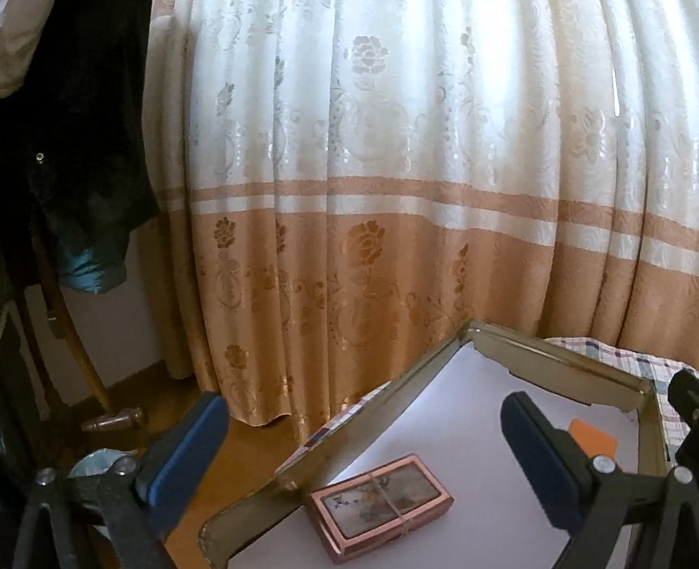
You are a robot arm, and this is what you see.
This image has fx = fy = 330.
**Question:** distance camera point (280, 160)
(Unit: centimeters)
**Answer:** approx. 60.9 cm

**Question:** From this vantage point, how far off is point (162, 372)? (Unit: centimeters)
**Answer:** approx. 117.7 cm

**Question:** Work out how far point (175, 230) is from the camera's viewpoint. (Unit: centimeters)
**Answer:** approx. 85.6 cm

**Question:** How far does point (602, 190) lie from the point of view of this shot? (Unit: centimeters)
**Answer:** approx. 33.4 cm

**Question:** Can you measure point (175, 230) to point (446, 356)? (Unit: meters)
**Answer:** approx. 0.857 m

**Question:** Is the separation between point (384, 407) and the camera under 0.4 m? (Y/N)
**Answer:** Y

